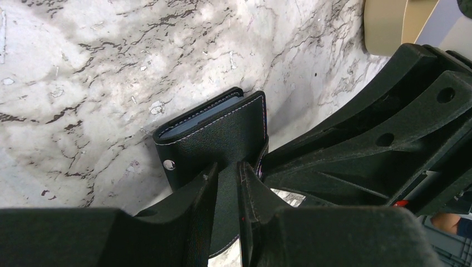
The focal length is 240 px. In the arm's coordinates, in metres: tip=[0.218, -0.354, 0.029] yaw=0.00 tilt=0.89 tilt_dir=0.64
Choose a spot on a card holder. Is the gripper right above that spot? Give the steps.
Card holder: at (225, 139)
Spot straight below the gripper: (221, 163)
Offset right in the image ≈ 0.004 m
Offset up in the image ≈ 0.015 m
Image right, in the arm's axes = (cos(yaw), sin(yaw)) = (cos(0.00), sin(0.00)) = (1.000, 0.000)
Image up, in the arm's axes = (-sin(yaw), cos(yaw)) = (0.000, 1.000)
Move = offset right · image right + offset up · image up = 0.004 · (1.000, 0.000) + 0.015 · (0.000, 1.000) = (0.004, 0.015) m
Target = tip + move = (0.218, -0.354) + (0.004, 0.015) = (0.222, -0.339) m
Length of the move = √(0.004² + 0.015²) = 0.016 m
Lined up (within 0.02 m)? 0.016 < 0.02, so yes
